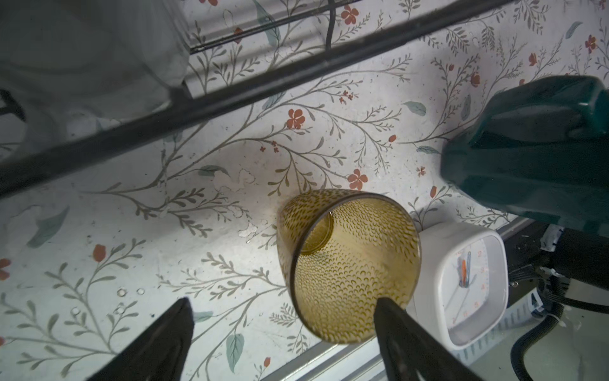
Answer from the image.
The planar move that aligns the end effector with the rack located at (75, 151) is 5.3 in left and 1.8 in up.
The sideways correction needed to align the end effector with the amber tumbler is 1.5 in right.
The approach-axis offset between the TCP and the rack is 2.7 in.
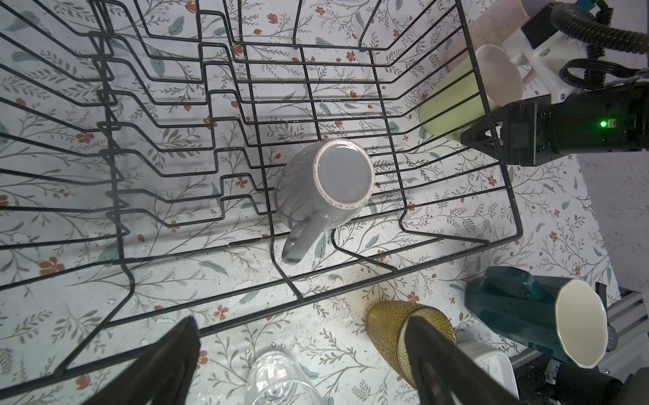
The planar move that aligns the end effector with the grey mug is 0.4 in right and 0.8 in up.
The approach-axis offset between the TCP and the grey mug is 3.5 in.
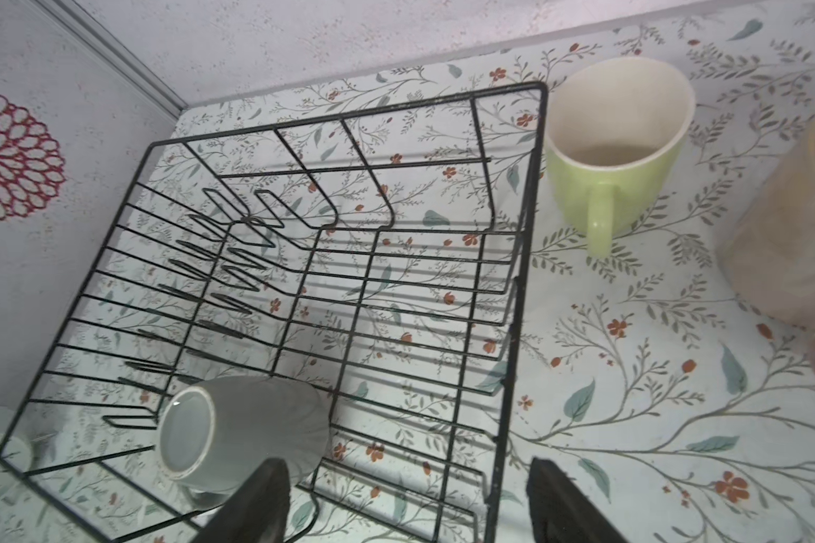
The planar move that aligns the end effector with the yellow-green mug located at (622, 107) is 5.9 in right and 3.1 in up.
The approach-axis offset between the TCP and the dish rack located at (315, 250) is 11.6 in.
